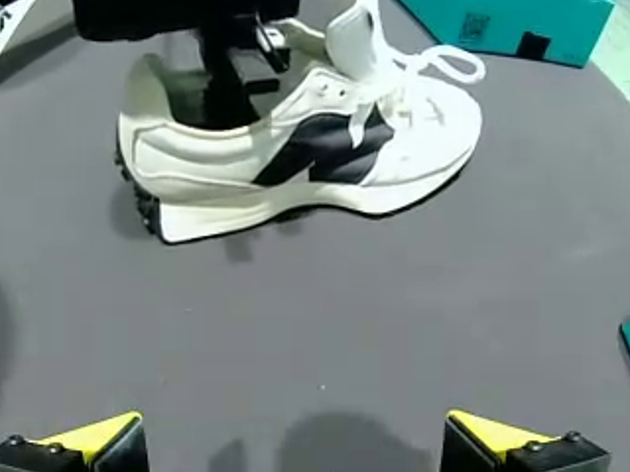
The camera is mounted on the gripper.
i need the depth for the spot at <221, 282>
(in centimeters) approx. 27 centimeters
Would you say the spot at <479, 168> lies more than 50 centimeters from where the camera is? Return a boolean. false
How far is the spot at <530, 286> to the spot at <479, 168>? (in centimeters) approx. 13 centimeters
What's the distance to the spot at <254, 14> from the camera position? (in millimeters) approx. 184 millimeters
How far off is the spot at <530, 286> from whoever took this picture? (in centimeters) approx. 30 centimeters
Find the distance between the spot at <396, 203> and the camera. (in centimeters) approx. 32 centimeters
